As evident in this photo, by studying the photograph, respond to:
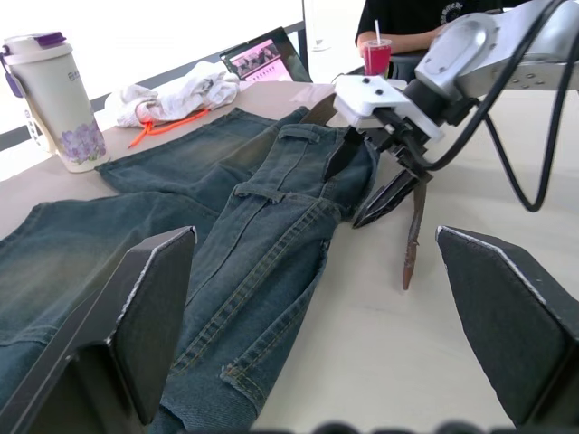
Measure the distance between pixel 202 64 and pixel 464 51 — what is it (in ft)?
2.107

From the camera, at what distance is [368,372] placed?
228mm

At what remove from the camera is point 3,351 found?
0.896 ft

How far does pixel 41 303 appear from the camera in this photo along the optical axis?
12.39 inches

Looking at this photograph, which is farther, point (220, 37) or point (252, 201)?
point (220, 37)

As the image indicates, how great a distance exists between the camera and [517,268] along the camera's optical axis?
0.233 ft

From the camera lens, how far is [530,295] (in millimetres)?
65

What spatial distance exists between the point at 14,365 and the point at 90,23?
0.819m

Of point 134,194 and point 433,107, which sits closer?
point 433,107

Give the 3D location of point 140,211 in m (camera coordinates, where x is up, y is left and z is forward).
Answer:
(0.006, 0.175, 0.414)

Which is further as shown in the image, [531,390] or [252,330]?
[252,330]

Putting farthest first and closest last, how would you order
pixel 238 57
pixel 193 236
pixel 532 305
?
pixel 238 57 > pixel 193 236 > pixel 532 305

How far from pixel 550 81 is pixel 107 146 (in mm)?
624

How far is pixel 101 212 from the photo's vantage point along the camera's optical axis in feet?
1.382

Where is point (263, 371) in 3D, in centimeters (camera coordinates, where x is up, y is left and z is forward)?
(-9.9, 1.7, 22.7)

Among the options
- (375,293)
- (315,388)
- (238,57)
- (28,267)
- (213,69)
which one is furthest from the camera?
(238,57)

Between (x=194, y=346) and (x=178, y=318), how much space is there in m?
0.171

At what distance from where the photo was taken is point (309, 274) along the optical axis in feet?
0.934

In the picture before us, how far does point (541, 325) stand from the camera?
0.062 m

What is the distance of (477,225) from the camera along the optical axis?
0.324 m

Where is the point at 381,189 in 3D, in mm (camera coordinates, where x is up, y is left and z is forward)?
(27, -89, 350)

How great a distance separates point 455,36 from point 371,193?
161 millimetres

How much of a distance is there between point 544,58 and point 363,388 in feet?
0.859
